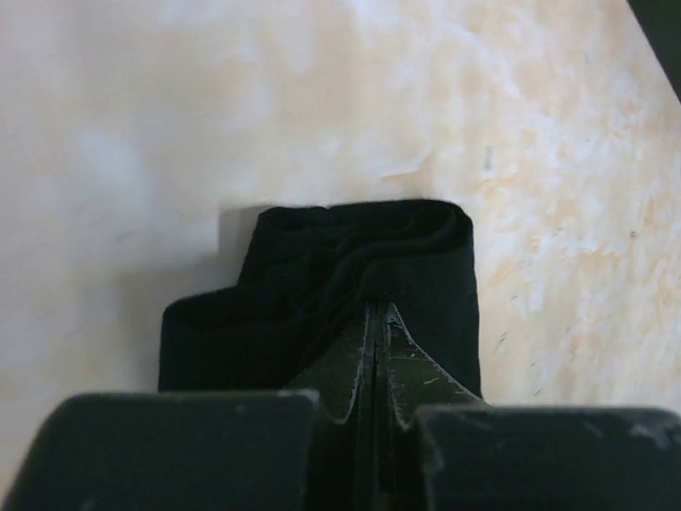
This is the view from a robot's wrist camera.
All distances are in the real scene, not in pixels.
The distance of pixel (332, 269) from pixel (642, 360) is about 28.3 centimeters.
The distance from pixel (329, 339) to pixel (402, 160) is 6.5 centimeters.
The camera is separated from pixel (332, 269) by 14.2 centimeters.
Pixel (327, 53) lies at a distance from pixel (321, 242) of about 5.5 centimeters.
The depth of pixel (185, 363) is 12.2 centimeters.
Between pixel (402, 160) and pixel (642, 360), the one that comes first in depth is pixel (402, 160).
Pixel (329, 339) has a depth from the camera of 14.0 centimeters.
